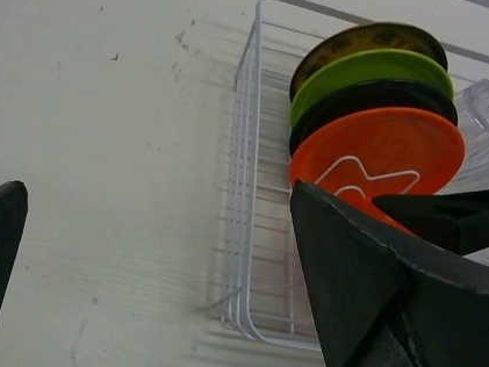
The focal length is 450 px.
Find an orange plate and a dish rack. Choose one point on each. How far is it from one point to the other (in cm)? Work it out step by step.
Orange plate: at (393, 138), depth ≈ 38.2 cm
Dish rack: at (263, 303), depth ≈ 41.2 cm
Gap across the image ≈ 18.3 cm
Depth gap = 41.2 - 38.2 = 3.0 cm
Straight-line distance = √(gap across the image² + depth gap²) = √(18.3² + 3.0²) = 18.5 cm
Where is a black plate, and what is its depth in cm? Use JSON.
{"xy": [374, 94], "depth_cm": 37.6}
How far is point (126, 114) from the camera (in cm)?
46.1
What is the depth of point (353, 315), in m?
0.101
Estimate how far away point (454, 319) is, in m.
0.068
